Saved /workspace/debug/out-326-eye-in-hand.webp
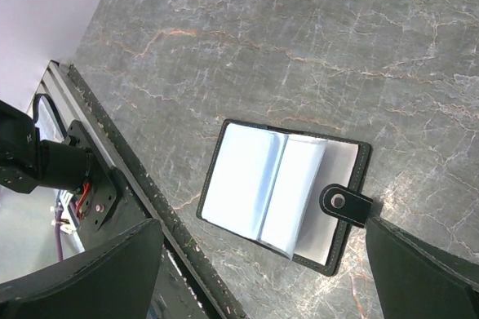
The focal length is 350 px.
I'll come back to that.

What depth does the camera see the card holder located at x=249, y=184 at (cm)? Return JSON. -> {"answer_cm": 31.5}
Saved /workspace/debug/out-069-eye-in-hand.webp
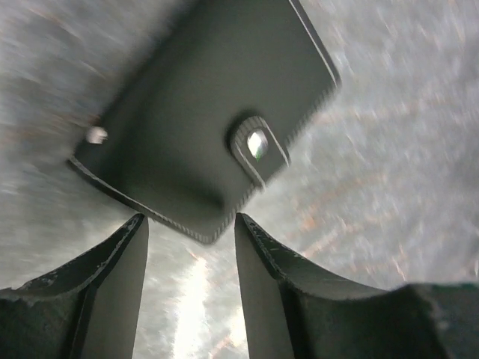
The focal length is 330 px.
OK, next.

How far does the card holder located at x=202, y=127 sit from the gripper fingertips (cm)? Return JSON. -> {"answer_cm": 4.3}
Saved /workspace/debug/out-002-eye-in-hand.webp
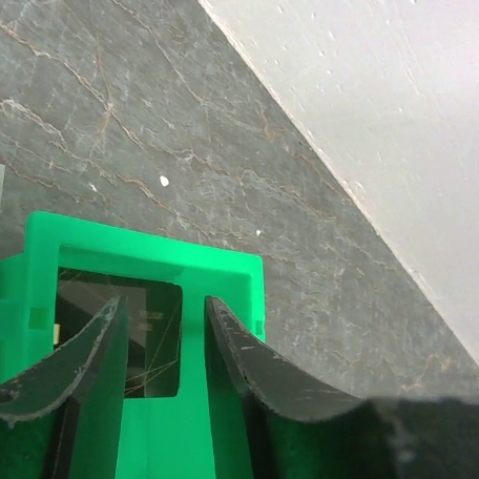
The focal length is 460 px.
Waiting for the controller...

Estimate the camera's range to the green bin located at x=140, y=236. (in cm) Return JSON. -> {"answer_cm": 17.6}
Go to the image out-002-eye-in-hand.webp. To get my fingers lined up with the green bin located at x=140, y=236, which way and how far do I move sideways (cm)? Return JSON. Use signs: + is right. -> {"right_cm": -1.0}
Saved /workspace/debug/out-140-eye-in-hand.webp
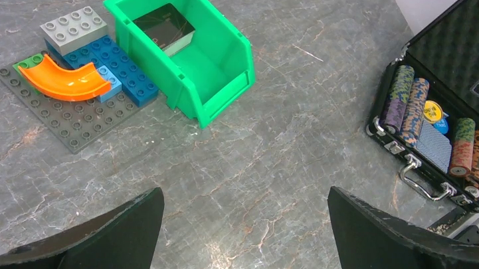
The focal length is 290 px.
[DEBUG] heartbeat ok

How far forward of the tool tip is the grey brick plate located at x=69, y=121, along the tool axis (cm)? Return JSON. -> {"answer_cm": 17.0}
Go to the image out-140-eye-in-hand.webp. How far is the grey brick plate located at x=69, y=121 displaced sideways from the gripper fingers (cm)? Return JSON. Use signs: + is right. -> {"right_cm": -20.9}
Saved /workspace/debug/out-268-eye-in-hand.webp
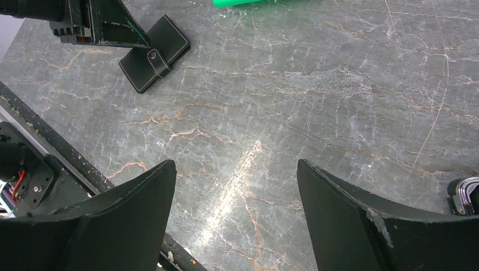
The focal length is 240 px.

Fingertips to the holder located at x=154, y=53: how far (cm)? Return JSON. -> {"answer_cm": 26.7}
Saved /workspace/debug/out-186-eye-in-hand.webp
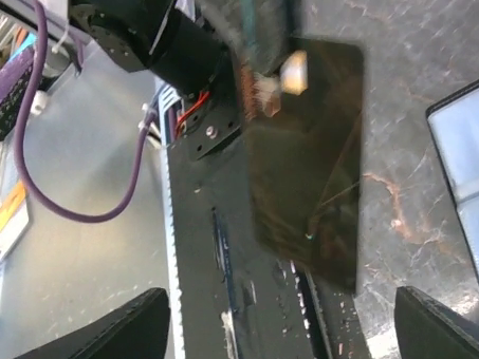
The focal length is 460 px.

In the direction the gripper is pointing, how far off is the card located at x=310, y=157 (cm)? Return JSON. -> {"answer_cm": 3.4}
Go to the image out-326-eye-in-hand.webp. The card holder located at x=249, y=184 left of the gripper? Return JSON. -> {"answer": true}
